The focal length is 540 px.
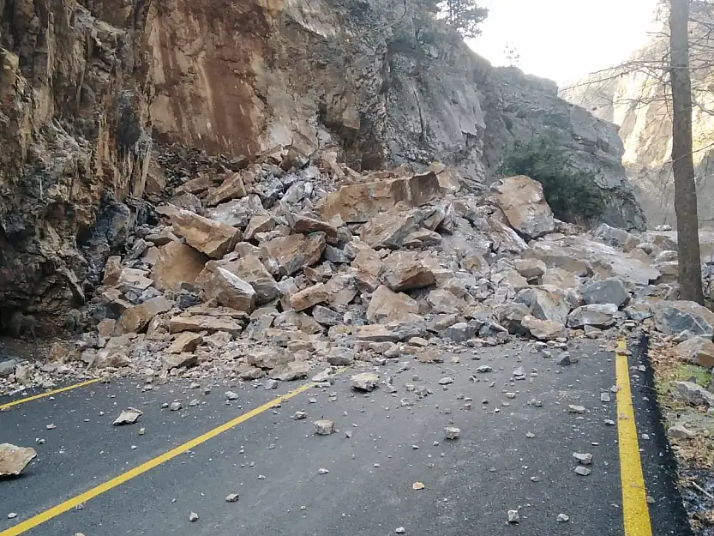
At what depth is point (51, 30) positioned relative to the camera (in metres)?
9.58

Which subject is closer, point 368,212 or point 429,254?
point 429,254

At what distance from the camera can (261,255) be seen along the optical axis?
39.0ft

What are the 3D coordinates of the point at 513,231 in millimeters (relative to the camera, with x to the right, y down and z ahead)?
(4304, -1000, 15533)

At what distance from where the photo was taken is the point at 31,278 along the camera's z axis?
30.2 feet

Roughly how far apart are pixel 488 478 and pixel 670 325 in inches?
252

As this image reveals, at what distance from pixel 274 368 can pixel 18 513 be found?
4013 millimetres

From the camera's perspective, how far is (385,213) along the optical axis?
14.5m

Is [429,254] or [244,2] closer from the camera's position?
[429,254]

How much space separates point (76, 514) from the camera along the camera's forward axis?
10.8 ft

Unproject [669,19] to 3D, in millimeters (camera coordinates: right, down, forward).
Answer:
(5589, -4465, 10270)

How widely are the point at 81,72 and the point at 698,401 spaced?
1133 cm

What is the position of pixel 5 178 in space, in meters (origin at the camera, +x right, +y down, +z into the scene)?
(-5.69, -1.45, 8.37)

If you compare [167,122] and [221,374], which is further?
[167,122]

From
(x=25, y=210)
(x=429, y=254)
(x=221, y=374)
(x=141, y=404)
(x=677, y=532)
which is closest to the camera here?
(x=677, y=532)

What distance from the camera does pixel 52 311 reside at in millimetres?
9707

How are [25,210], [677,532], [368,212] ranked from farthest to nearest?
[368,212]
[25,210]
[677,532]

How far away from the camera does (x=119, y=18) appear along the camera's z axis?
12403 millimetres

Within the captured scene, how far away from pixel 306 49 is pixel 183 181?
7.03 m

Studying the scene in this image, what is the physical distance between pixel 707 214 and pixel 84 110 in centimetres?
3446

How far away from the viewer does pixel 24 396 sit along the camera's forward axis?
6.59 m

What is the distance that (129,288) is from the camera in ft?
36.6

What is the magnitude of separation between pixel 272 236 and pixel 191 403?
7.38 metres
